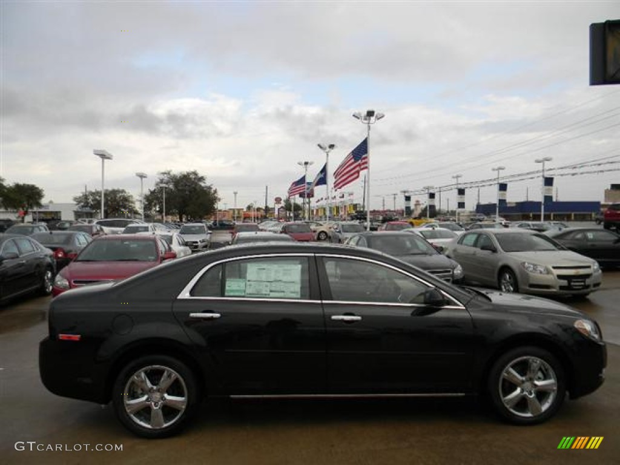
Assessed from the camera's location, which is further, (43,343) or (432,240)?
(432,240)

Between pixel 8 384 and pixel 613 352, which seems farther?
pixel 613 352

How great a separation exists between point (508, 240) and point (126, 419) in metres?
9.65

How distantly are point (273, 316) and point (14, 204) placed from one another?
78.6 m

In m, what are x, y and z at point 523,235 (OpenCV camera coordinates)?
(5.00, 0.08, 11.34)

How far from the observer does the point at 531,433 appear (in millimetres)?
3912

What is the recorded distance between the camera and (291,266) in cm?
412

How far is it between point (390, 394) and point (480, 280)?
854 cm

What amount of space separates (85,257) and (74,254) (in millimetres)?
5777

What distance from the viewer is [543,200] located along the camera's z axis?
4400 cm

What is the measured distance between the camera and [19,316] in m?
9.03

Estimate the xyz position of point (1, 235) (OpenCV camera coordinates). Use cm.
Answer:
(-637, 6, 999)

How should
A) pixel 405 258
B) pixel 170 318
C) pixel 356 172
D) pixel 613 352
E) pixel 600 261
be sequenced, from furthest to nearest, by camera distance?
pixel 356 172 > pixel 600 261 > pixel 405 258 > pixel 613 352 > pixel 170 318

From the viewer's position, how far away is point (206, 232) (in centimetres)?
2533

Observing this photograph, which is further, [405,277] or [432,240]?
[432,240]

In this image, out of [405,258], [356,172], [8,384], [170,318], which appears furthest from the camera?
[356,172]

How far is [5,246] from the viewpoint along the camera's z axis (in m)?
9.70

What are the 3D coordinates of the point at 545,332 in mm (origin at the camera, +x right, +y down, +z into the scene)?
(1973, 833, 4051)

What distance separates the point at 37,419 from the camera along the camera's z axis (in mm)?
4289

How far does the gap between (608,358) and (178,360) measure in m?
5.24

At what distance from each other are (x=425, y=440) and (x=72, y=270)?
6.69 meters

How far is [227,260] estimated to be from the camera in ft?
13.5

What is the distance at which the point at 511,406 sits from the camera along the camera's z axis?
13.2ft
